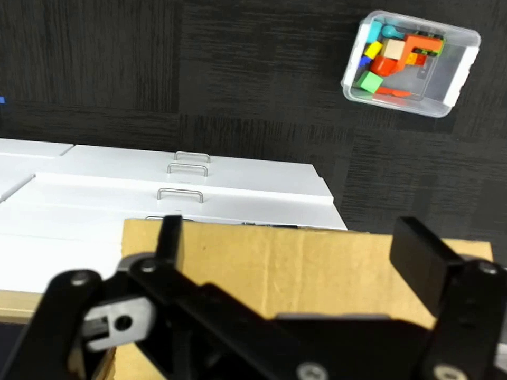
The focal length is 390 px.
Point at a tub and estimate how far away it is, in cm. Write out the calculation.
Position in the image: (462, 76)
Edges: (351, 52), (466, 77)
Size in pixels = √((466 - 351)² + (77 - 52)²) = 118 px
Actual size ≈ 34.5 cm
Depth = focal length · actual size / size in pixels = 390 · 34.5 / 118 = 114.0 cm
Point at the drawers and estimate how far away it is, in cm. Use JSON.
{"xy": [193, 182], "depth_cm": 103.0}
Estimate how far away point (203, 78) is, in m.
1.28
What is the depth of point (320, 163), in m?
1.39
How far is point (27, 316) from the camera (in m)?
0.56
